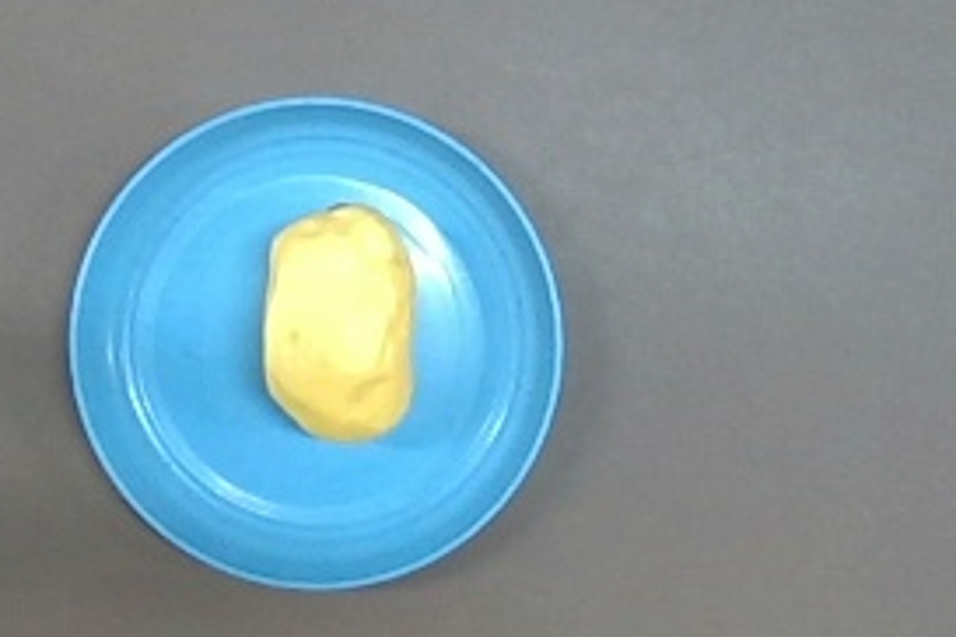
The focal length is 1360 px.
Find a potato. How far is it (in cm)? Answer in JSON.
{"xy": [334, 323], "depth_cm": 51.0}
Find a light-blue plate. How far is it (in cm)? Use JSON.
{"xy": [169, 477], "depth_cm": 55.6}
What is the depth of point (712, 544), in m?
0.567
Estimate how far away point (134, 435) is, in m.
0.552
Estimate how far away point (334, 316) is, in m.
0.510
